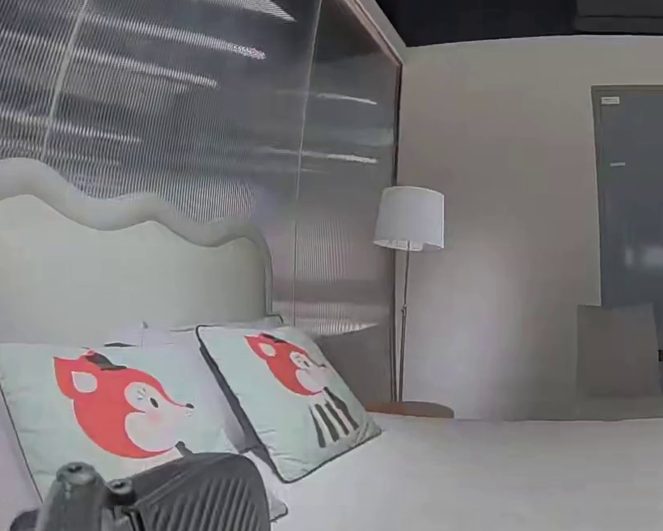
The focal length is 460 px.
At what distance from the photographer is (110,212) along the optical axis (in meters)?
1.168

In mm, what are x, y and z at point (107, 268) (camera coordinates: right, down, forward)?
(-582, 12, 1131)

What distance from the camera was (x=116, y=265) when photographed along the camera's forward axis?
3.787 ft

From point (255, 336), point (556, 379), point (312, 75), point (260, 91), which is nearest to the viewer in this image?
point (255, 336)

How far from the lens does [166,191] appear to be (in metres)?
1.380

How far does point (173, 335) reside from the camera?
3.801ft

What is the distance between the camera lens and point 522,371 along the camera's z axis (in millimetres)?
2692

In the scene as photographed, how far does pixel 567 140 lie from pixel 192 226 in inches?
94.69

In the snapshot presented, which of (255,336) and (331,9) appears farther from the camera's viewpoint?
(331,9)

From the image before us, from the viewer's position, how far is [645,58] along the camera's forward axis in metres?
2.407

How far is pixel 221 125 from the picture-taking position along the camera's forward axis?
1620 mm

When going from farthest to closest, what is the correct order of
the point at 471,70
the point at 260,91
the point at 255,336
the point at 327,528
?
the point at 471,70 → the point at 260,91 → the point at 255,336 → the point at 327,528

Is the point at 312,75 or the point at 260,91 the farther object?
the point at 312,75

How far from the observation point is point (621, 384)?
5.403 ft

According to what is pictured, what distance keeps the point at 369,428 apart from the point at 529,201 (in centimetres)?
210.7

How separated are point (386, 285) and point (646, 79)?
2.277m

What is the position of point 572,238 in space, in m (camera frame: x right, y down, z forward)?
(1.494, -0.169, 2.603)

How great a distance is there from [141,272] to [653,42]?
3.309 m

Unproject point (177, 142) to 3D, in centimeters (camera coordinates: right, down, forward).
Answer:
(-50.9, -36.8, 142.2)

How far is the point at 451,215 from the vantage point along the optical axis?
2.985m

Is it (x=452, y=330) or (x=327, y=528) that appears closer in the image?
(x=327, y=528)

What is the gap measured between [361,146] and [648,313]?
185.5cm

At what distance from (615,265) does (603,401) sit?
4.048ft
